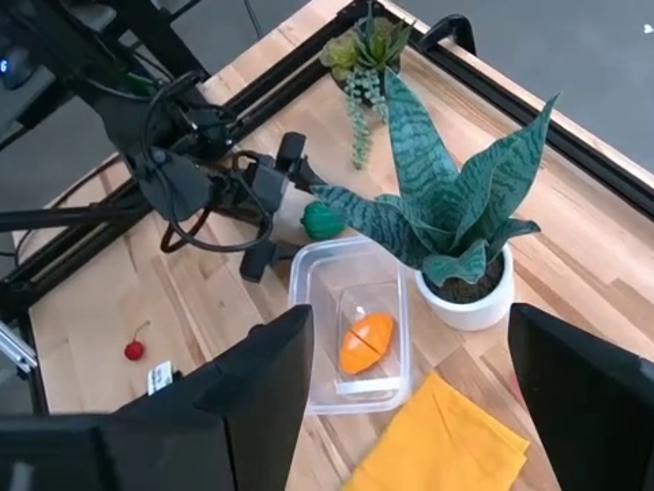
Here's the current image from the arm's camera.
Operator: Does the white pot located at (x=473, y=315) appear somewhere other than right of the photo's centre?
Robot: No
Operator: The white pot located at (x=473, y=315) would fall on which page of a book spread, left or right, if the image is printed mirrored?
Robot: Left
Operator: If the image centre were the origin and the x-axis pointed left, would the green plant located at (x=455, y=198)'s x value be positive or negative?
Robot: Negative
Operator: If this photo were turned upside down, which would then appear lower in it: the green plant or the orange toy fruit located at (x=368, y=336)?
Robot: The green plant
